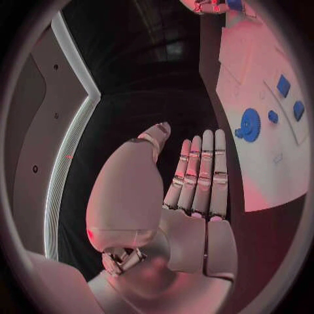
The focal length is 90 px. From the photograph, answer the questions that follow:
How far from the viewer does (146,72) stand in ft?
3.16

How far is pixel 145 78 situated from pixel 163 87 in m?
0.28

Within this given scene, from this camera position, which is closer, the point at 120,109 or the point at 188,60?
the point at 188,60

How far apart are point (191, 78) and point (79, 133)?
65.20 inches

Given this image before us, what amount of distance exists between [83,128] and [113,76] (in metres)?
0.77

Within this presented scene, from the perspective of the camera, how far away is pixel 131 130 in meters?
0.89

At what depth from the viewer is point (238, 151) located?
203 millimetres

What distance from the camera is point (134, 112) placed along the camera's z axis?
96.7cm

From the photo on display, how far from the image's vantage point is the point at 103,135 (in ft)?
3.15

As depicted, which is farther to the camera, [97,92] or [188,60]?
[97,92]

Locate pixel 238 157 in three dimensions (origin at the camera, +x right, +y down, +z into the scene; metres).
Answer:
(0.241, -0.001, 0.207)

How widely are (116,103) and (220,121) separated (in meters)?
1.27

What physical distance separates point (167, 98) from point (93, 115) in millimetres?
1148

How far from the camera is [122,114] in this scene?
39.30 inches

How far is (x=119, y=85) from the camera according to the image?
3.801 feet

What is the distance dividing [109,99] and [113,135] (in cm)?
66.0

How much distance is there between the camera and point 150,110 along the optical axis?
0.92 metres

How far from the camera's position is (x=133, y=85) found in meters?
1.12

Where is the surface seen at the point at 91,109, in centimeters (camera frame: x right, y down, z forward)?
(-108.6, -63.0, 115.2)

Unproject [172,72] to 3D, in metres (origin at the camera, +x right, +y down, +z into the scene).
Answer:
(0.180, -0.830, 0.906)

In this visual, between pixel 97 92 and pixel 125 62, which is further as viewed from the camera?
pixel 97 92
